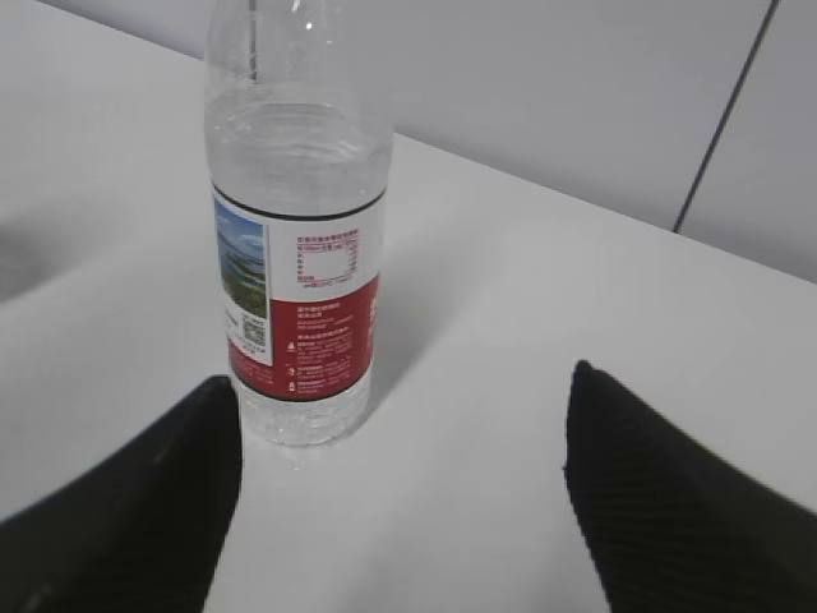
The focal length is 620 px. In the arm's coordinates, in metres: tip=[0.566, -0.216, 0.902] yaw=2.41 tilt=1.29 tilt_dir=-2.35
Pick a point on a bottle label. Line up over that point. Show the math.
Bottle label: pixel (299, 275)
Where the gripper would land: below the image
Error right in the image ≈ -0.028 m
Error up in the image ≈ 0.093 m
Image right, in the arm's axes = (cos(yaw), sin(yaw)) = (cos(2.41), sin(2.41)) = (-0.744, 0.668)
Image up, in the arm's axes = (-sin(yaw), cos(yaw)) = (-0.668, -0.744)
Move = error right × image right + error up × image up = -0.028 × (-0.744, 0.668) + 0.093 × (-0.668, -0.744) = (-0.041, -0.088) m
Target = tip + move = (0.566, -0.216) + (-0.041, -0.088) = (0.525, -0.304) m
Length of the move = √((-0.041)² + (-0.088)²) = 0.097 m
Lined up already (within 0.02 m)? 0.097 ≥ 0.02, so no
